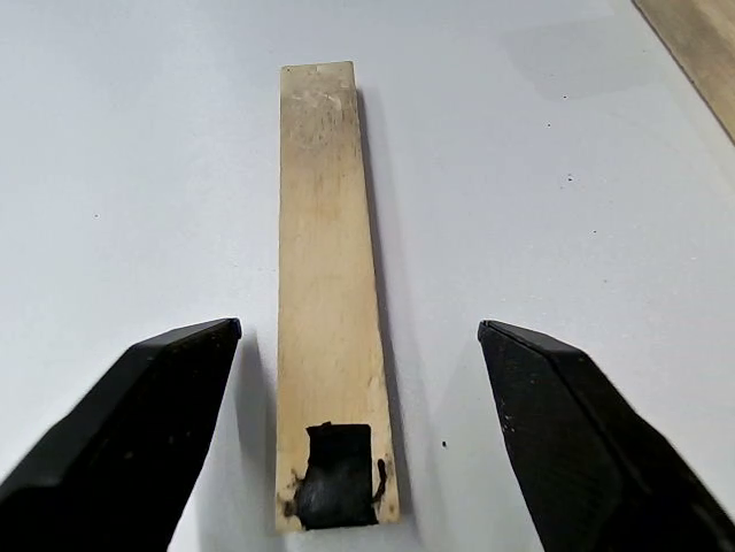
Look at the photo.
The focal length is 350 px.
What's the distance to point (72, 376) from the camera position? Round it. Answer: It's 10cm away.
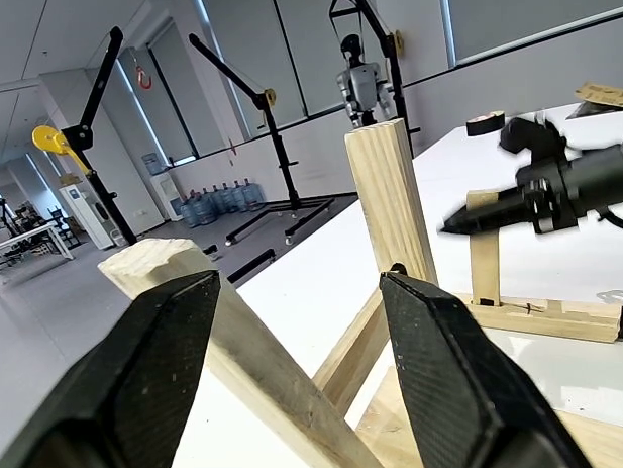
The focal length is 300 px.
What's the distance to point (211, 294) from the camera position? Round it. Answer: It's 9cm away.
